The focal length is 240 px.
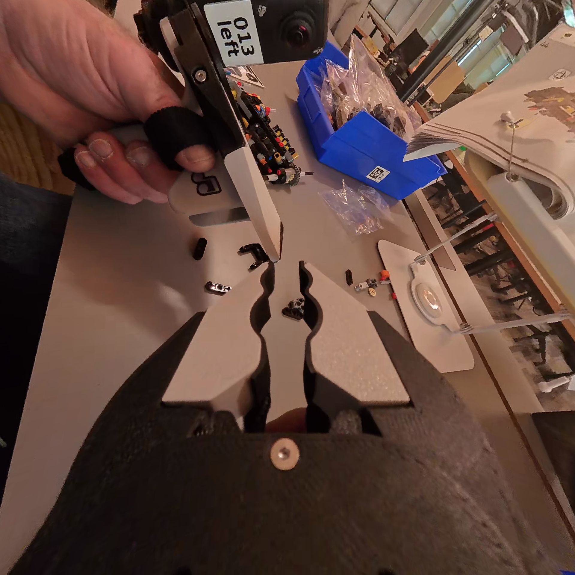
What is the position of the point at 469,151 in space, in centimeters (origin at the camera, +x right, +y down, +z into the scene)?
(23.0, -17.1, 30.5)

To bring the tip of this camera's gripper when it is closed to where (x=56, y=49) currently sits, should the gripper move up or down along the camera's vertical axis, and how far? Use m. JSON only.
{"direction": "up", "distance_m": 0.107}

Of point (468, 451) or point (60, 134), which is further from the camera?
point (60, 134)

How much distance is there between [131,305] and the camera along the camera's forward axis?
0.555 ft

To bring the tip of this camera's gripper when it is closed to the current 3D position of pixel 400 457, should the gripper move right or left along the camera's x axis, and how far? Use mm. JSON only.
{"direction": "right", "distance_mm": 22}

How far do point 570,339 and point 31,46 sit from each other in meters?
3.23

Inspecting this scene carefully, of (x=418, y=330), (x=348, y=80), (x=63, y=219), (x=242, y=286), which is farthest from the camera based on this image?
(x=348, y=80)

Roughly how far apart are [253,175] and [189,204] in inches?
1.74

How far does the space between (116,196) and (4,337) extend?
0.557ft

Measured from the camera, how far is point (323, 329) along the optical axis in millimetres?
86

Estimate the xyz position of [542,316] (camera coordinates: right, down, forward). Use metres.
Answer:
(0.321, 0.037, 0.304)

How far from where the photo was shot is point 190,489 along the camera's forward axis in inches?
1.75

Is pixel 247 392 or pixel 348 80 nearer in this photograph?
pixel 247 392

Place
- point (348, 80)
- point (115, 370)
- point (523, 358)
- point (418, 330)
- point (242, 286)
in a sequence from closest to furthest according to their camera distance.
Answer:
point (242, 286), point (115, 370), point (418, 330), point (348, 80), point (523, 358)

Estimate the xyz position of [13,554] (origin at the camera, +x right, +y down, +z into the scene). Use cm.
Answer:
(-11.6, 11.3, 10.2)

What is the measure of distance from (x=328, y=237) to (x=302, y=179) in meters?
0.11

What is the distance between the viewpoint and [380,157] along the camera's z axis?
44.2 centimetres

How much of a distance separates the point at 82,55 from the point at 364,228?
35.9cm

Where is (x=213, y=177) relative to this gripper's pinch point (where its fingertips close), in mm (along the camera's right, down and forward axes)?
(-45, -51, -7)

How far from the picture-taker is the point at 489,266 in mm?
1765

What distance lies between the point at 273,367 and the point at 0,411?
206 millimetres

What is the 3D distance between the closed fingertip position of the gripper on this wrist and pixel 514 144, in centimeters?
32.2

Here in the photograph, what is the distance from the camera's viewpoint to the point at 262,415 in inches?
7.20

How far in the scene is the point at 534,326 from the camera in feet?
10.77

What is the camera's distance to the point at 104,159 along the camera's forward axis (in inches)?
6.08

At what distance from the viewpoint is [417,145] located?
361mm

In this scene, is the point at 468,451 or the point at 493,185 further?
the point at 493,185
